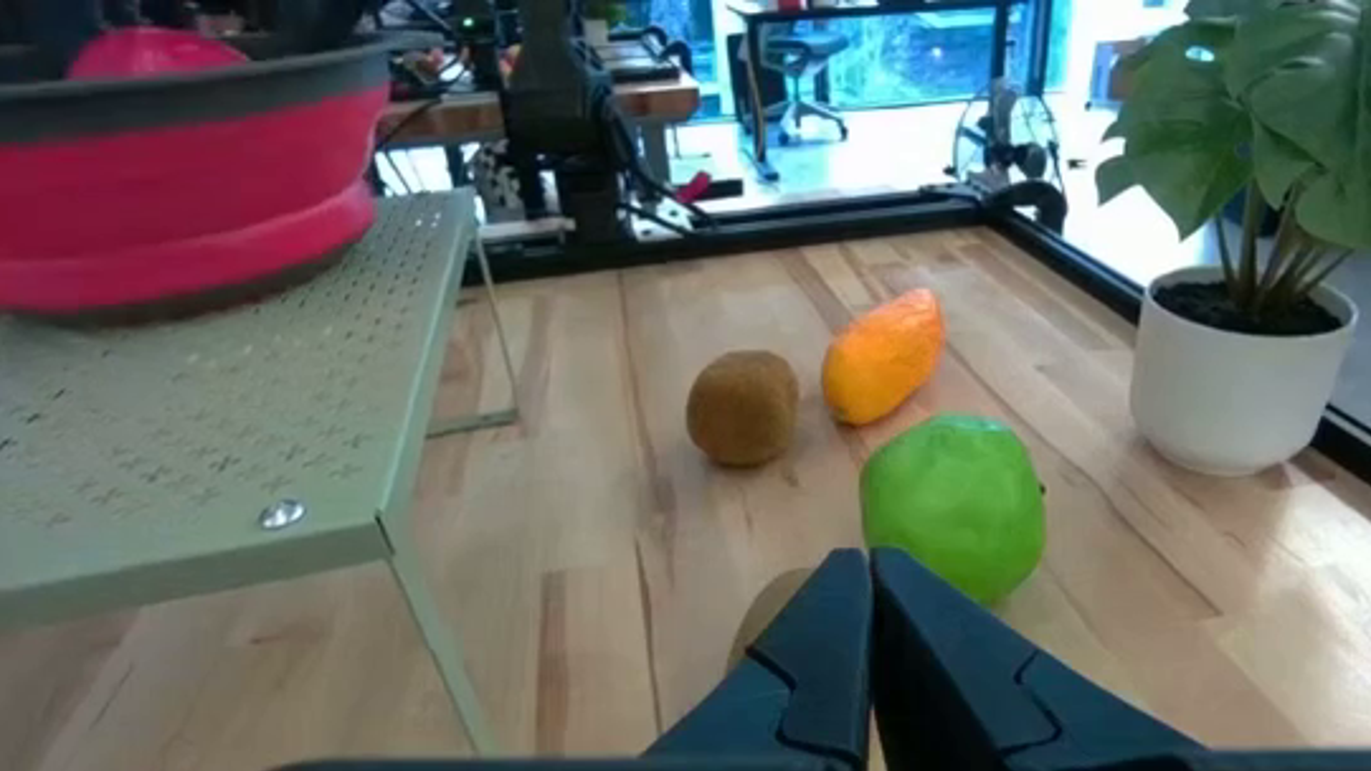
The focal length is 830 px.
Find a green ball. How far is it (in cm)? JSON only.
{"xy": [951, 493], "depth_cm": 31.0}
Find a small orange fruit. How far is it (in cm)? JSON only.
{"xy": [885, 351], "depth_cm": 46.6}
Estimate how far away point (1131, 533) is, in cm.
38.3
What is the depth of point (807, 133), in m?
4.531
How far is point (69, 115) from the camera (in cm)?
23.6
